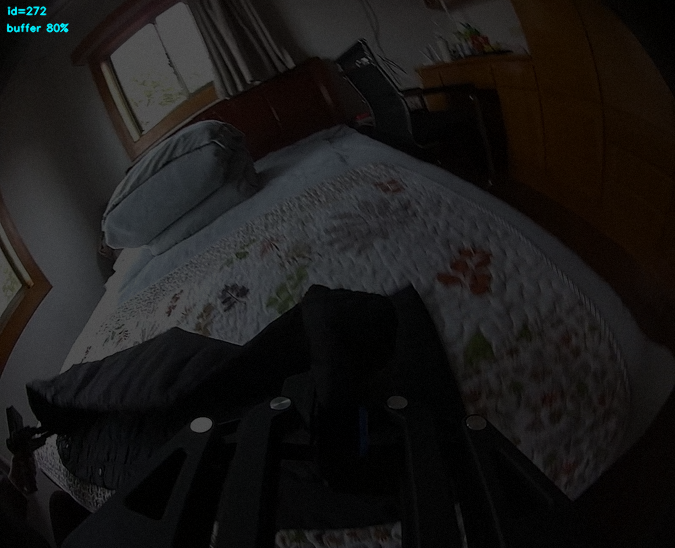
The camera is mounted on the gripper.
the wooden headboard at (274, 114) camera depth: 1617 millimetres
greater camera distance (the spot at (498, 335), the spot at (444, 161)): the spot at (444, 161)
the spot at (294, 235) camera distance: 523 millimetres
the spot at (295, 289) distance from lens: 379 millimetres
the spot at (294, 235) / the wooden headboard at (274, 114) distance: 1664 millimetres
